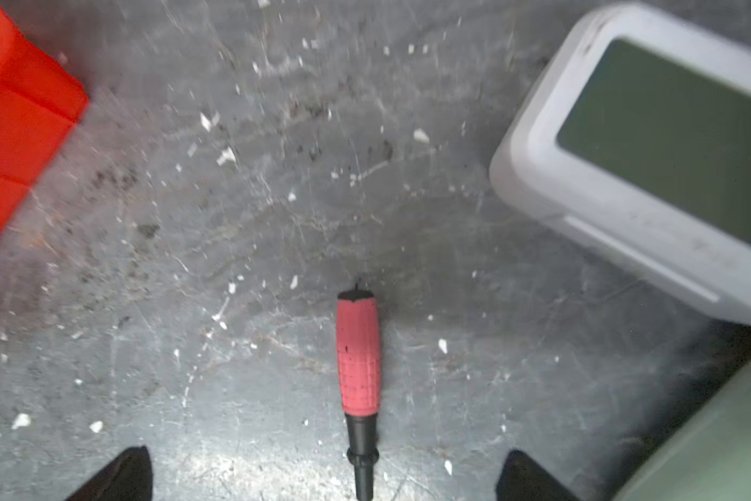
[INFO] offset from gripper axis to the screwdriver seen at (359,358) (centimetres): right 1.8, down 3.0
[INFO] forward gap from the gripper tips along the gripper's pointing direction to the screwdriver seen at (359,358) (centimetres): 7.2
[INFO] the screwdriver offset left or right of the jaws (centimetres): right 1.8
